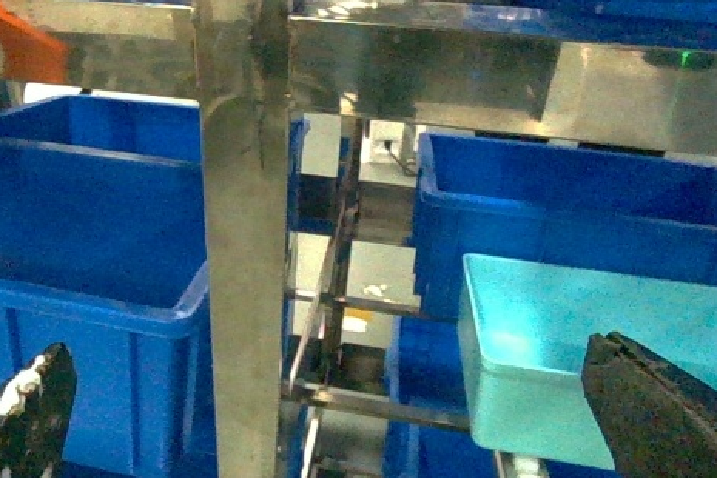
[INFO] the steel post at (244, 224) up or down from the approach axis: down
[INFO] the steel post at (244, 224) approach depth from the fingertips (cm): 17.1
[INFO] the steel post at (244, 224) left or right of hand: left
